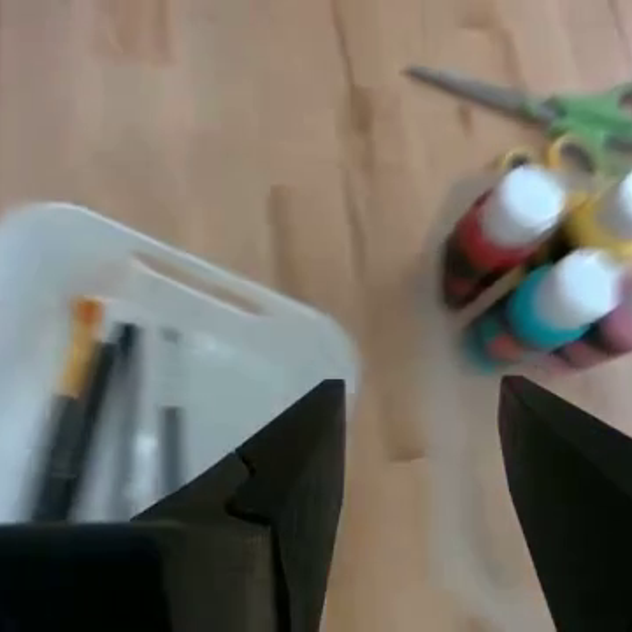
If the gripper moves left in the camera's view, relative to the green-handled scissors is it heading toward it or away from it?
away from it
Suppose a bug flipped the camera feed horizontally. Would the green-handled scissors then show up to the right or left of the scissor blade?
left
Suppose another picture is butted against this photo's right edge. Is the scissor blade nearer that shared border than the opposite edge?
yes
